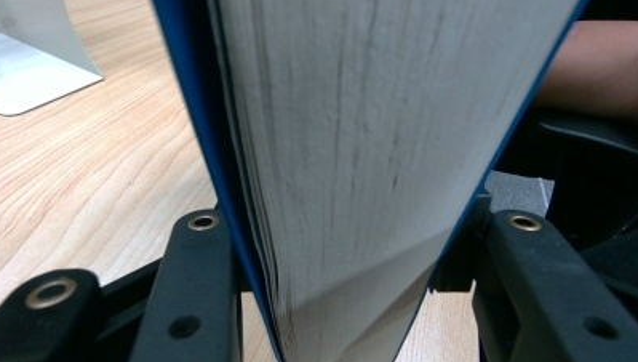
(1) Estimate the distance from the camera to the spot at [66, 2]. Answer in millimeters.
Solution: 432 mm.
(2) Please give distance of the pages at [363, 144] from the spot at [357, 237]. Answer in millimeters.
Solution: 21 mm.
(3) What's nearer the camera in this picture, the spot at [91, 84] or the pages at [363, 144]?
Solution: The pages at [363, 144].
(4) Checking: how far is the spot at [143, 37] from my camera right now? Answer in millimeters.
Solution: 397 mm.
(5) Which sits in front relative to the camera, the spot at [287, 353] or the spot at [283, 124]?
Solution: The spot at [283, 124].
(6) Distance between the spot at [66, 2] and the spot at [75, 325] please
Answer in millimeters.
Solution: 531 mm.
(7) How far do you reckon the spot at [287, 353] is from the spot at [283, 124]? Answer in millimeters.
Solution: 65 mm.
